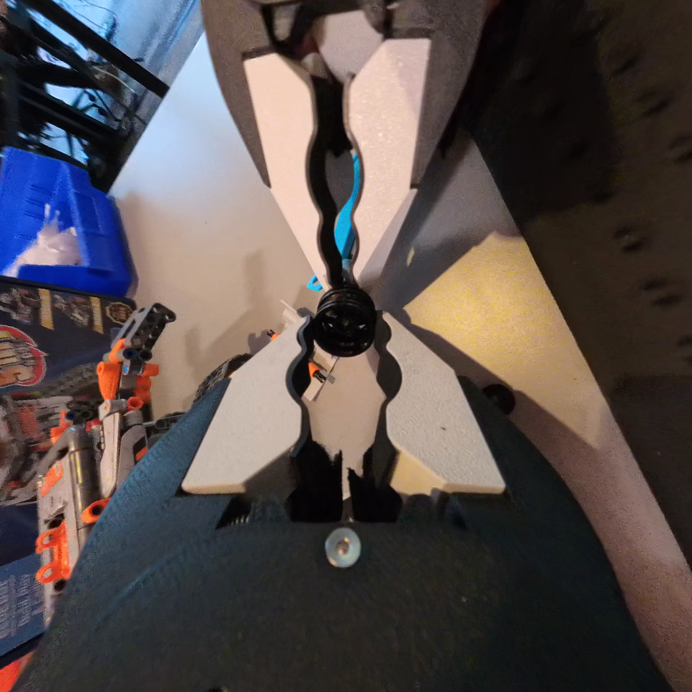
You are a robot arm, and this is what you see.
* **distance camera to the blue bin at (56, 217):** 41.6 cm
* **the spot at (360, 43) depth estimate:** 10.3 cm
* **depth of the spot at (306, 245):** 13.7 cm
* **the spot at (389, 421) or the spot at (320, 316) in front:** The spot at (389, 421)
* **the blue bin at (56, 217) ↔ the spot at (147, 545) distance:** 57.0 cm
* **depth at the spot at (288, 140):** 11.2 cm
